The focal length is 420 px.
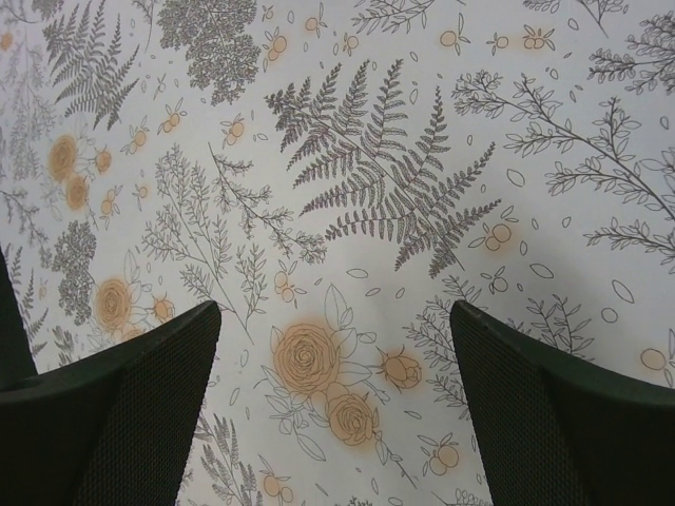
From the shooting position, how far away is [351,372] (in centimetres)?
22.2

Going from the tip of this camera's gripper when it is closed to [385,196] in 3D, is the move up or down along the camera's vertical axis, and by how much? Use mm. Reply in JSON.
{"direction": "up", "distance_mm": 52}

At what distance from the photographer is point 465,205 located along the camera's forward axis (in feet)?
0.668

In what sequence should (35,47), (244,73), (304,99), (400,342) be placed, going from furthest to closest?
(35,47) → (244,73) → (304,99) → (400,342)

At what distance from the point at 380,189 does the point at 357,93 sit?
5.9cm

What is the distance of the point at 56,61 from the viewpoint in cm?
37.3

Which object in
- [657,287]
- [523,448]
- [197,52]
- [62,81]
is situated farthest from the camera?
[62,81]

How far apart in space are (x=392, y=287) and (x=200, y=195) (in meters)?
0.149

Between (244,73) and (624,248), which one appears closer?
(624,248)

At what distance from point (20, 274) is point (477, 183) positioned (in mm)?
395

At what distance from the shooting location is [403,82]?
8.80 inches

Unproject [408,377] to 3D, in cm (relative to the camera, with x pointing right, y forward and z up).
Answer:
(3.6, 20.9, -6.1)

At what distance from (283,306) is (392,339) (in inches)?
2.73

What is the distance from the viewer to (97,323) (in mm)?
317

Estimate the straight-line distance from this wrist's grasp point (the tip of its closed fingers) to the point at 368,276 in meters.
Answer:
0.076

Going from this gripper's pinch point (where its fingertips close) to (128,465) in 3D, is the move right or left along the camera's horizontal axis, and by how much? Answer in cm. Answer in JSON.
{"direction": "left", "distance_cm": 4.3}

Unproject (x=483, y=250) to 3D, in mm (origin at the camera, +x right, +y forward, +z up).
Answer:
(70, 198, 4)

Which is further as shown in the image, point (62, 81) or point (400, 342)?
point (62, 81)

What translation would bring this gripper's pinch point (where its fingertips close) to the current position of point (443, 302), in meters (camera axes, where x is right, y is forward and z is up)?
(0.053, 0.055, -0.003)

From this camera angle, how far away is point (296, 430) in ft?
0.768

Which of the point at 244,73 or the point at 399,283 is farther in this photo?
the point at 244,73

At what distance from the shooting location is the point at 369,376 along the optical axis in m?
0.218

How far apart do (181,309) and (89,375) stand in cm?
20.7

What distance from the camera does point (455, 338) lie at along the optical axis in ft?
0.480

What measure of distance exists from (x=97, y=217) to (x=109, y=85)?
0.358ft

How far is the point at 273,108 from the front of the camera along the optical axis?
260 mm

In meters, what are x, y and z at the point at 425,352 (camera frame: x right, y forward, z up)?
(0.044, 0.206, -0.047)
